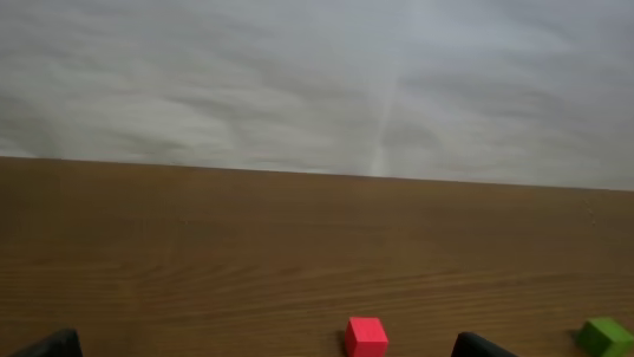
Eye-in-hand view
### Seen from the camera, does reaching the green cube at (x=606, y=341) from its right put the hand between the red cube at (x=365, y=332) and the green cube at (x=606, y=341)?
no

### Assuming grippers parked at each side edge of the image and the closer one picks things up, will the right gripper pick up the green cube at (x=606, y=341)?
yes

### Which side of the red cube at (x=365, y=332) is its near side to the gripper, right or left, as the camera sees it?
left

